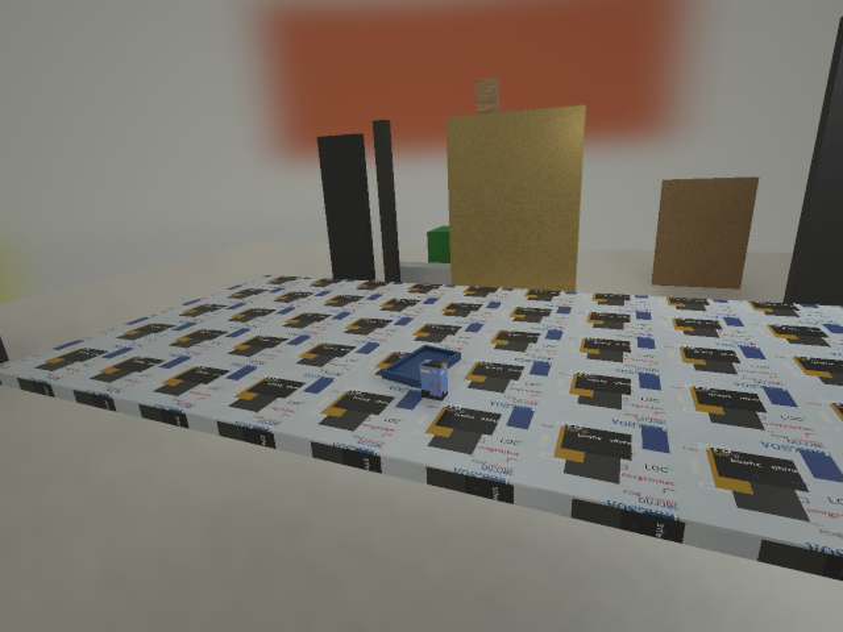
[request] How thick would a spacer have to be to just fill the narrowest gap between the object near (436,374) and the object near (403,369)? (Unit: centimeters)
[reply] 1.5 cm
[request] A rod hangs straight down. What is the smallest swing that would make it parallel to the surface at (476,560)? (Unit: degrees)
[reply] 90 degrees
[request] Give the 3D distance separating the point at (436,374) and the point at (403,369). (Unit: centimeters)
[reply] 12.6 cm
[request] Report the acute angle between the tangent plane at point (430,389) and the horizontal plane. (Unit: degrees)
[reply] 90 degrees
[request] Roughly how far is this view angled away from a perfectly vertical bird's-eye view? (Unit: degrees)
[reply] 72 degrees
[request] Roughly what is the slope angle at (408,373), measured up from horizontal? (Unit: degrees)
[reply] 6 degrees
